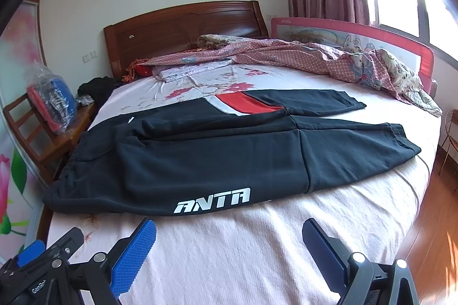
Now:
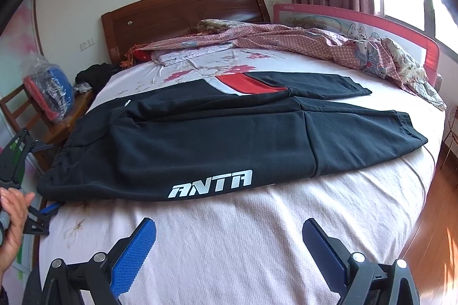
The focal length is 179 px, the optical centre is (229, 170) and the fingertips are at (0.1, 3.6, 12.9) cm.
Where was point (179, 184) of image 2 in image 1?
[183, 201]
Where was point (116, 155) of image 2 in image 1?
[123, 172]
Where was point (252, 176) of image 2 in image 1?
[250, 194]
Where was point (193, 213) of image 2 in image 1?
[197, 227]
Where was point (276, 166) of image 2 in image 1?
[272, 184]
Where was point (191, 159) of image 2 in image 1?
[194, 177]
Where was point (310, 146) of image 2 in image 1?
[304, 164]
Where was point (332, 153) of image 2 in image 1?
[325, 170]
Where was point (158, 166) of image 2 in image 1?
[163, 184]
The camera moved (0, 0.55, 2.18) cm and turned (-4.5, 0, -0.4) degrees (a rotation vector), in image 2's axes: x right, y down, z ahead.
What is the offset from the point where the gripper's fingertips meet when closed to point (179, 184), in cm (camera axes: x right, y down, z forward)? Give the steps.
In image 1: (183, 201)
Lens distortion: small
Without the rotation = (183, 201) rotated by (4.5, 0, 0.4) degrees = (183, 186)
Parallax in x = 183 − 179 = 4 px, too small to triangulate
Depth by eye ≈ 21.5 cm
Right of the camera ≈ -6.2 cm
Down from the camera ≈ 1.7 cm
From the fingertips = (right, down, depth) − fingertips = (-6.2, 1.7, 21.5) − (0.1, 3.6, 12.9) = (-6.3, -1.9, 8.6) cm
Would closing now pinch that exact spot? no
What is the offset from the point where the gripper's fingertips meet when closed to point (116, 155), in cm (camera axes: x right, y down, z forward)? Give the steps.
In image 1: (123, 172)
Lens distortion: too large to triangulate
Depth by eye ≈ 25.3 cm
Right of the camera ≈ -18.7 cm
Down from the camera ≈ -2.6 cm
From the fingertips = (right, down, depth) − fingertips = (-18.7, -2.6, 25.3) − (0.1, 3.6, 12.9) = (-18.8, -6.2, 12.4) cm
Would closing now pinch that exact spot? no
